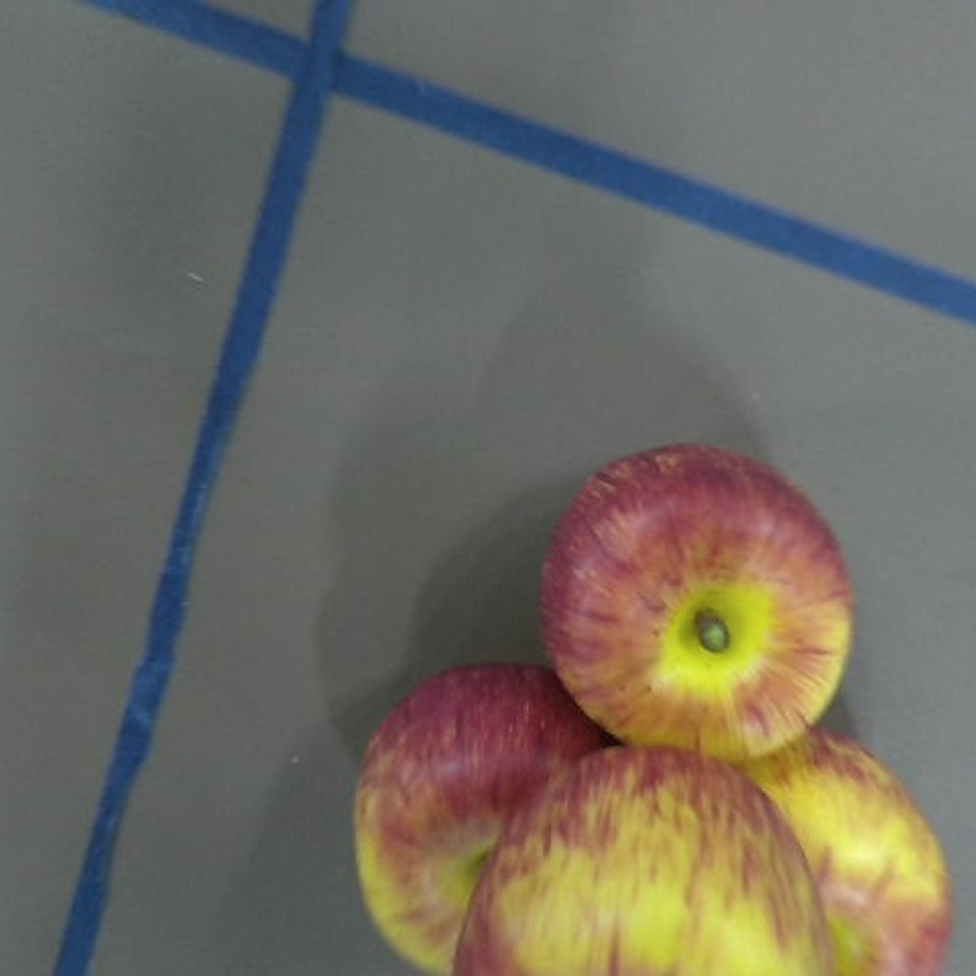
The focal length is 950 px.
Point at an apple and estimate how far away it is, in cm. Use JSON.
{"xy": [696, 590], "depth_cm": 19.1}
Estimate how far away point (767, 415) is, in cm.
24.7
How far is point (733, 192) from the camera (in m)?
0.237
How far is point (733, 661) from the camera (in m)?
0.195
